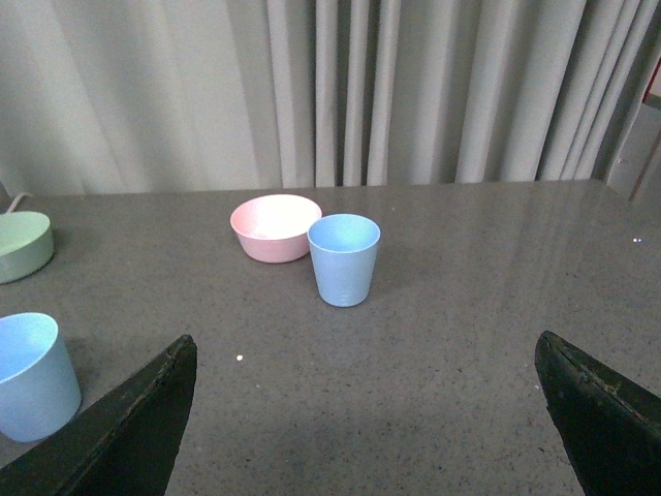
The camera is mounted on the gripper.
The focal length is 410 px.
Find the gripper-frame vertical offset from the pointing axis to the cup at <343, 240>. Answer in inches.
6.0 inches down
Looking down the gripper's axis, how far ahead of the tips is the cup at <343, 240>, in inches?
~13.3 inches
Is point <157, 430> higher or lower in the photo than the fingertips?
lower
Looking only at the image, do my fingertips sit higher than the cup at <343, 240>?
no
